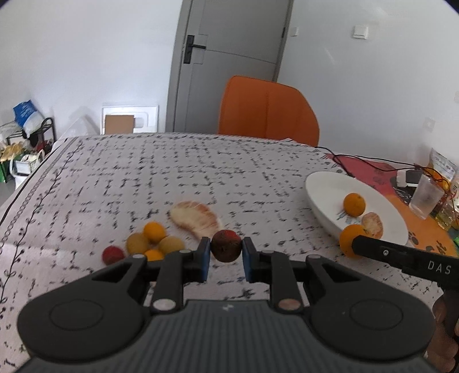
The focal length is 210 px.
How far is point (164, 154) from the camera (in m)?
0.40
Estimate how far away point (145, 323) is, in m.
0.05
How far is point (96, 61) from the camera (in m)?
1.17
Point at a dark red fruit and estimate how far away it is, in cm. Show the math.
Pixel: (226, 246)
Edge pixels: (226, 229), (226, 262)
Apparent span = 262 - 229 = 33 px
Physical span ≈ 2.4 cm
Depth = focal length · physical span / apparent span = 210 · 2.4 / 33 = 15.3 cm
